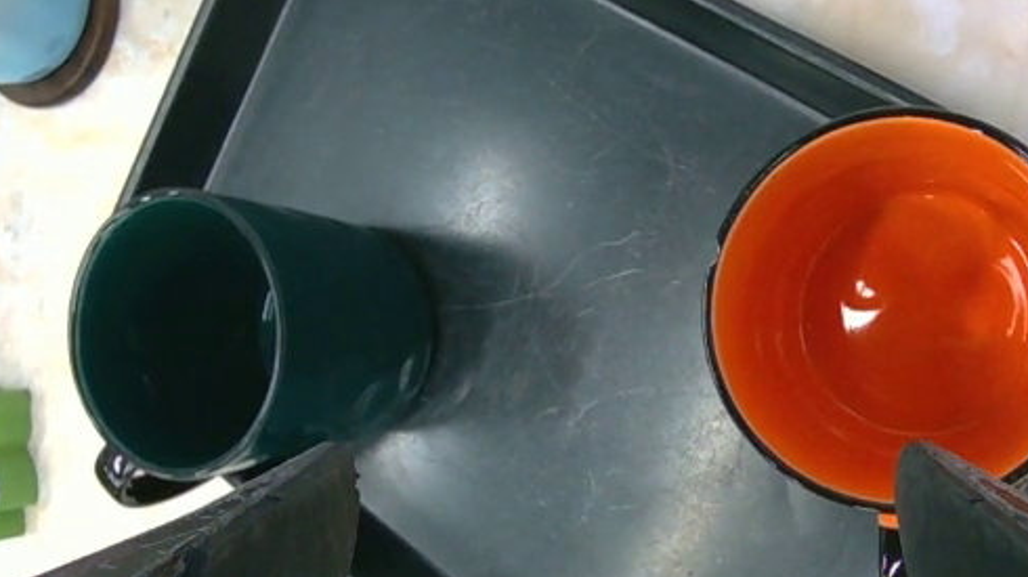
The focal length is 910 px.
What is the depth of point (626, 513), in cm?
31.5
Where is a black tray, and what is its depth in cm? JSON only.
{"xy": [466, 82], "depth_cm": 33.4}
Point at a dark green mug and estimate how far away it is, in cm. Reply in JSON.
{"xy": [250, 317], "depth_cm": 34.9}
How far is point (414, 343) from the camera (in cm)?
32.4
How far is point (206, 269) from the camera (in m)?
0.320
